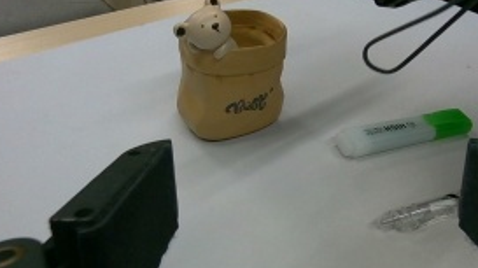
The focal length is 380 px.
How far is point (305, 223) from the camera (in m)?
0.242
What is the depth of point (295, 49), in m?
0.416
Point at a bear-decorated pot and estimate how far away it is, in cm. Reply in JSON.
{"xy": [231, 76], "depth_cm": 25.8}
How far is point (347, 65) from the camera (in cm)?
40.0
